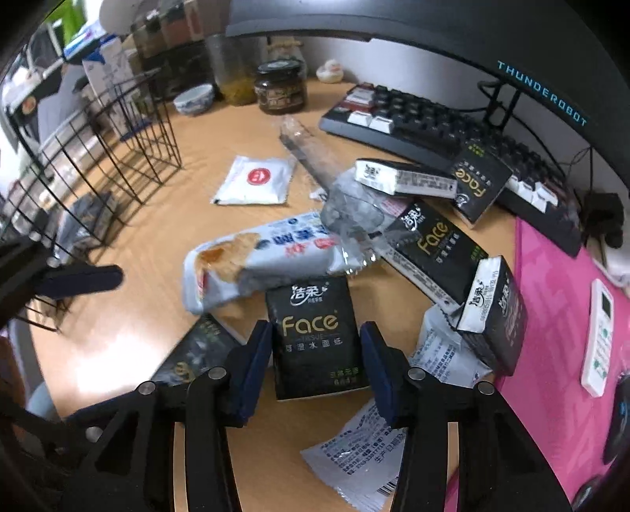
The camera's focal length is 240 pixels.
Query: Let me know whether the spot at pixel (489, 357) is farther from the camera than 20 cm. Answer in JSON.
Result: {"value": false}
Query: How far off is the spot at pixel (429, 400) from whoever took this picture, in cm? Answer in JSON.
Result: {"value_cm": 6.1}
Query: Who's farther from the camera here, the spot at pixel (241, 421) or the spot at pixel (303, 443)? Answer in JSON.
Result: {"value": "spot at pixel (303, 443)"}
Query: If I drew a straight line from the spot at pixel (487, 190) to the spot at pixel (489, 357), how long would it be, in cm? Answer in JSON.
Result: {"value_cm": 12.7}
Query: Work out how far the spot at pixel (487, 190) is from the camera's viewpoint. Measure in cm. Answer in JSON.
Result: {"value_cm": 15.0}
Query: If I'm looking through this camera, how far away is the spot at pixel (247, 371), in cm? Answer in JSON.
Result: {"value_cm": 8.3}
